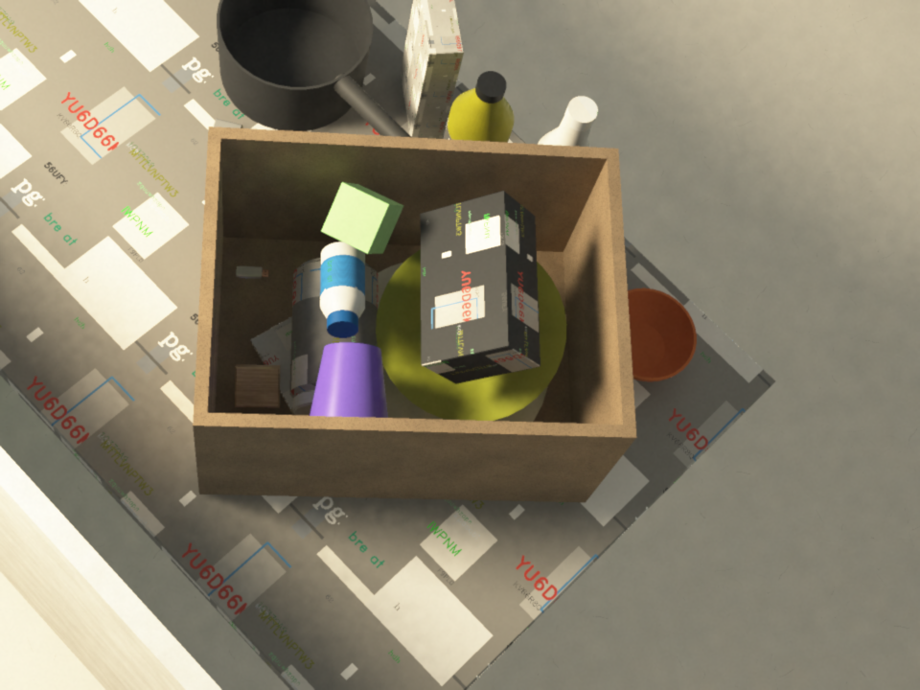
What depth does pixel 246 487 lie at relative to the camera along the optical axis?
149.1cm

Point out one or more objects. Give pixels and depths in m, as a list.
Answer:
- plug (251, 272): 1.597 m
- box (430, 66): 1.552 m

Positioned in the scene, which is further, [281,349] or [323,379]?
[281,349]

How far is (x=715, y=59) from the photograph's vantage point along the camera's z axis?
9.296ft

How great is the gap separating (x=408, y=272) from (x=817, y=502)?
1.264 meters

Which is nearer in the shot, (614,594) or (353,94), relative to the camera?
(353,94)

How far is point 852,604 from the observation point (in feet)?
8.104

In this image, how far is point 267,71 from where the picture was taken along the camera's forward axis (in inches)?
66.88

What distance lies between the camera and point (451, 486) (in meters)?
1.500

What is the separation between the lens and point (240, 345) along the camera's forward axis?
1.573m

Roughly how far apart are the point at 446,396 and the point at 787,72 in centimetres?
160.4

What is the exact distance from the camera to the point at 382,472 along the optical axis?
4.765 ft

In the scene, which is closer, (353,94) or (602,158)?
(602,158)

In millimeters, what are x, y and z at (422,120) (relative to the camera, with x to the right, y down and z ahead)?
(-42, -250, 1655)

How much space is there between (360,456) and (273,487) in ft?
0.444

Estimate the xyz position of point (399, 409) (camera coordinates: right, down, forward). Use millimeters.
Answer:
(-64, 68, 1566)

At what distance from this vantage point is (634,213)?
2.687m

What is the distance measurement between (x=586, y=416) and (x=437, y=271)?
0.738ft
